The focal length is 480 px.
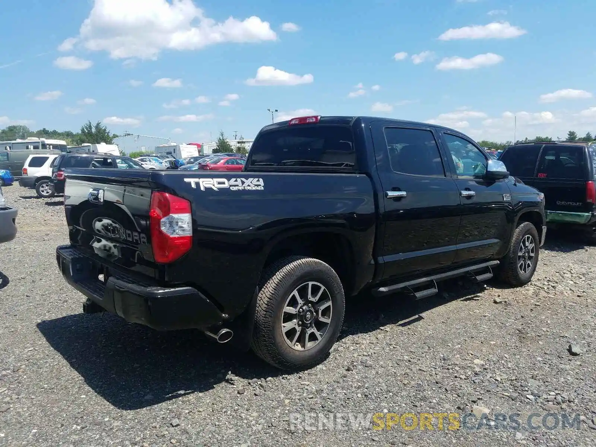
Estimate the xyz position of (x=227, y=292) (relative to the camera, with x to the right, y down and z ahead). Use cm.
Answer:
(-47, 46, 319)

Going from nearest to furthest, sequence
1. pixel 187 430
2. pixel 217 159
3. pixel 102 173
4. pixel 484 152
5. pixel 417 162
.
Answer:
pixel 187 430
pixel 102 173
pixel 417 162
pixel 484 152
pixel 217 159

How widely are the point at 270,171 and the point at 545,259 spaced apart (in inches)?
210

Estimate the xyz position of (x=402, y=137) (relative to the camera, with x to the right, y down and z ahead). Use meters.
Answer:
(1.00, -0.82, 4.61)

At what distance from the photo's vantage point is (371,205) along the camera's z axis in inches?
158

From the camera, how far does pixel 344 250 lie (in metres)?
3.97

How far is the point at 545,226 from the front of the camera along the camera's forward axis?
21.4ft

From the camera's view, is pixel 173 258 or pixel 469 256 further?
pixel 469 256

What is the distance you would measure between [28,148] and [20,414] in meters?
39.8

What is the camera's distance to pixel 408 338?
14.5ft

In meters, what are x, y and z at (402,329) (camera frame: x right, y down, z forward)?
(1.00, 1.01, 4.62)

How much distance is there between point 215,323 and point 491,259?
12.4 ft

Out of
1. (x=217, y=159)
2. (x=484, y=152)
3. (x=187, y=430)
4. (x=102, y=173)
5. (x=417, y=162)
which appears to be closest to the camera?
(x=187, y=430)

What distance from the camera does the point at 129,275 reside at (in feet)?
10.7

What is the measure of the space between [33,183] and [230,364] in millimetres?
17195

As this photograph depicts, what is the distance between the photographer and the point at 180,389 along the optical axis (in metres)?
3.40

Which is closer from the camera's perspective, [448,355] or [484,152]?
[448,355]

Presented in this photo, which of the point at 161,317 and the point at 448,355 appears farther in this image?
the point at 448,355

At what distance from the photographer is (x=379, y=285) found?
4379 millimetres

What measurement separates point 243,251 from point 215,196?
0.41 meters

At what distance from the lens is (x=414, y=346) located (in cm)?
421

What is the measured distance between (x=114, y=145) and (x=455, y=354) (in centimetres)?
4392

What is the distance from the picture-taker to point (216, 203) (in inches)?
121
